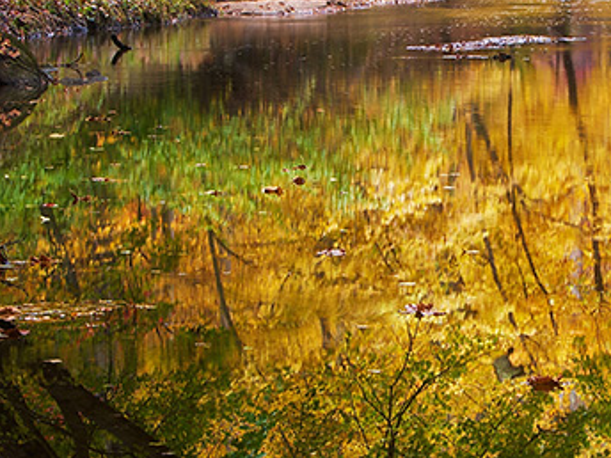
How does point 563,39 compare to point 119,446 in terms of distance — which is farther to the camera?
point 563,39

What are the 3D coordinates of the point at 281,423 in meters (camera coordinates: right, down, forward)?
(-0.07, 0.64, 5.31)

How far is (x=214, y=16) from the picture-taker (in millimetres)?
27465

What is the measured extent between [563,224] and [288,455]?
3778 mm

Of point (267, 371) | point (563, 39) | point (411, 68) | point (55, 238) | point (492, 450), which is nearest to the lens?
point (492, 450)

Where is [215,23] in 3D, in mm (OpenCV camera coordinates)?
(-1451, -3363, 25767)

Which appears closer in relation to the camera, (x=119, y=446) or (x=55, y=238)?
(x=119, y=446)

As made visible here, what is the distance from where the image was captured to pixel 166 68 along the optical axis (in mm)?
18262

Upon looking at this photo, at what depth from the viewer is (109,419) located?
537 cm

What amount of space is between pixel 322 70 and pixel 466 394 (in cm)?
1243

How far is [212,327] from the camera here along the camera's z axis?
21.5ft

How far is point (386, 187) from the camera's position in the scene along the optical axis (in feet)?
32.3

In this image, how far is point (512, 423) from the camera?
5.16m

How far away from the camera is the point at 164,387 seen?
18.8 ft

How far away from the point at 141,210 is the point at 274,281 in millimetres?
2174

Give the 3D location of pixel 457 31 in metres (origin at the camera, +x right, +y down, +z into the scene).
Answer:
(2.29, -2.99, 23.39)

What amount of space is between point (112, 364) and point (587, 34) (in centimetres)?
1760

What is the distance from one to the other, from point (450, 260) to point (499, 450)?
9.02 ft

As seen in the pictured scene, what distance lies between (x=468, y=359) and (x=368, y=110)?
8.04 m

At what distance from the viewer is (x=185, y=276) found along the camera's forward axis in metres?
7.48

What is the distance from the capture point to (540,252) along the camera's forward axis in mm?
7674

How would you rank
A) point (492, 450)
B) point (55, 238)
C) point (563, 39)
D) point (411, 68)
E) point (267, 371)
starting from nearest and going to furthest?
point (492, 450)
point (267, 371)
point (55, 238)
point (411, 68)
point (563, 39)

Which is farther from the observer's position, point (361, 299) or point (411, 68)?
point (411, 68)
